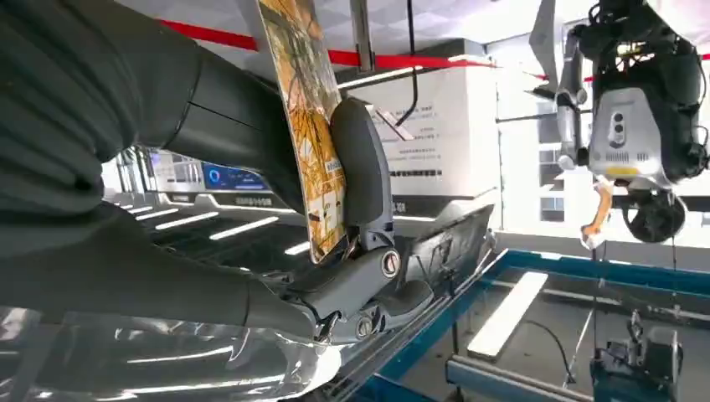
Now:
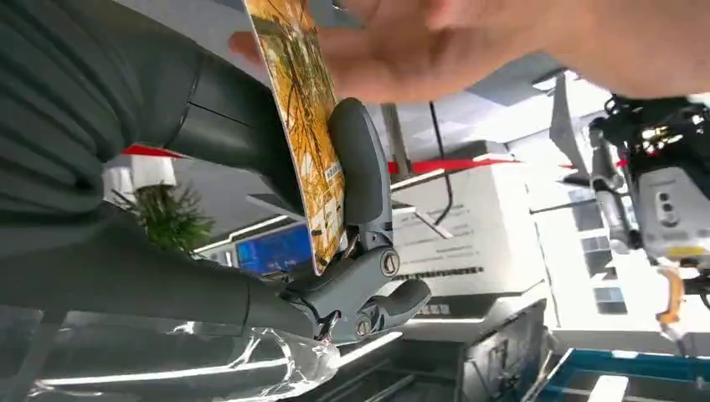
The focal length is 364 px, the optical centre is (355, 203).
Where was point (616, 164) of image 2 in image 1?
[585, 79]
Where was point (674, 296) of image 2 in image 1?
[600, 213]
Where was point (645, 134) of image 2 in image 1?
[620, 49]
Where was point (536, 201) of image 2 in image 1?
[503, 110]
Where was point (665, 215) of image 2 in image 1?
[615, 136]
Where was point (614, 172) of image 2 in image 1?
[581, 88]
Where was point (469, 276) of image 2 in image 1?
[427, 178]
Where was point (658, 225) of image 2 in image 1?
[606, 145]
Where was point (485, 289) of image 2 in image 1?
[441, 191]
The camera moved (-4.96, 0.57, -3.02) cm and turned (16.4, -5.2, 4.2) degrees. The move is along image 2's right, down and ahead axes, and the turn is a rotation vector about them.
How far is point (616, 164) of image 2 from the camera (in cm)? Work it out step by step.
Match in image 1: (585, 79)
Lens distortion: small
Without the rotation = (585, 79) rotated by (-16.4, 5.2, -4.2) degrees = (612, 166)
Parallax in x = 612 - 616 = -4 px, too small to triangulate
Depth ~ 161.9 cm
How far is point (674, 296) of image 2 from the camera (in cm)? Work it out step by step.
Match in image 1: (600, 213)
Lens distortion: small
Without the rotation = (600, 213) rotated by (-16.4, 5.2, -4.2) degrees = (668, 304)
Parallax in y = 304 - 296 = 8 px, too small to triangulate
Depth ~ 135.2 cm
